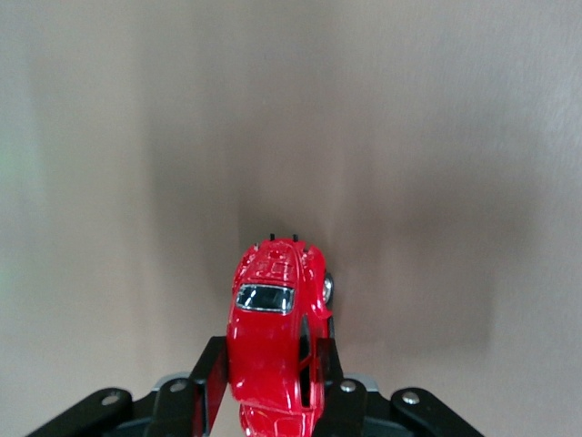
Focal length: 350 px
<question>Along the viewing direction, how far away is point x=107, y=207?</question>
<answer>approximately 22.8 centimeters</answer>
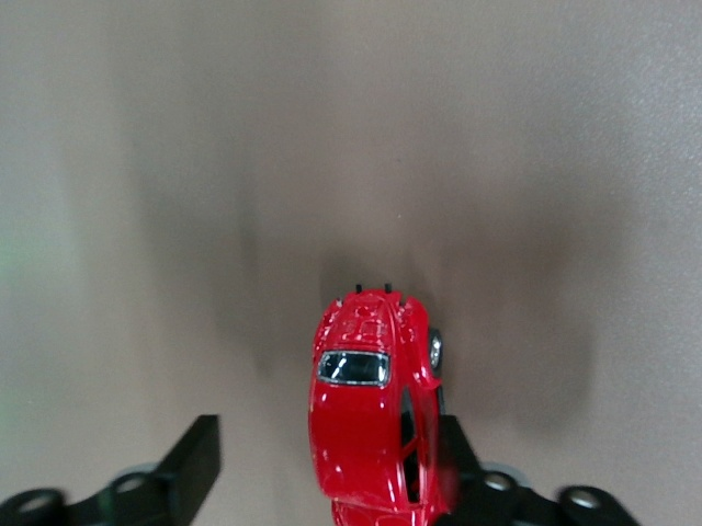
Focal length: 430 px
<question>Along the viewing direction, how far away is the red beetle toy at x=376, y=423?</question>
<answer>approximately 12.7 centimeters</answer>
